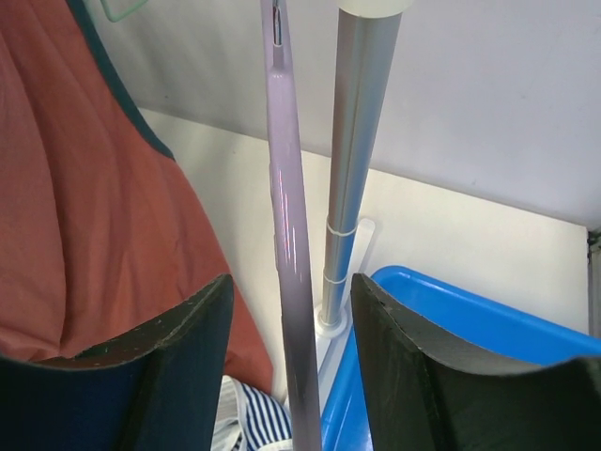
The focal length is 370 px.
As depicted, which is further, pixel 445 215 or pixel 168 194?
pixel 445 215

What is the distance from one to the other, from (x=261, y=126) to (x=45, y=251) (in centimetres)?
43.7

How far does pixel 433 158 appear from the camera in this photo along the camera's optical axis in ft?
2.095

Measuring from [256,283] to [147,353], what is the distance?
0.542 m

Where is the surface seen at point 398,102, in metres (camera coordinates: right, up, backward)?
(0.148, 0.189, -0.552)

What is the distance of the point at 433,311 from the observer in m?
0.531

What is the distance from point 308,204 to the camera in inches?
26.23

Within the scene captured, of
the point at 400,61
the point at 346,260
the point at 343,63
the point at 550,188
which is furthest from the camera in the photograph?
the point at 550,188

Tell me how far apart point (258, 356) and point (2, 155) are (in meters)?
0.394

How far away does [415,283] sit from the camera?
49.0cm

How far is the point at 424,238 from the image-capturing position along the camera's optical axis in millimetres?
646

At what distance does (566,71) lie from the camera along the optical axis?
0.432m

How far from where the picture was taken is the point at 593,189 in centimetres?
58.6

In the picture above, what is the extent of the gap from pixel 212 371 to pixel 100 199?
1.159 ft

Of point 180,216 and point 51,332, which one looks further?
point 180,216

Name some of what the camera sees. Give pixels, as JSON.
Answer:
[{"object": "hanger", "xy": [282, 169]}]

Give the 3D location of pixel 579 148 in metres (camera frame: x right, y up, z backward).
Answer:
(0.403, 0.115, -0.524)

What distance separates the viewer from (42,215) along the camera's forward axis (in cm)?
33.8
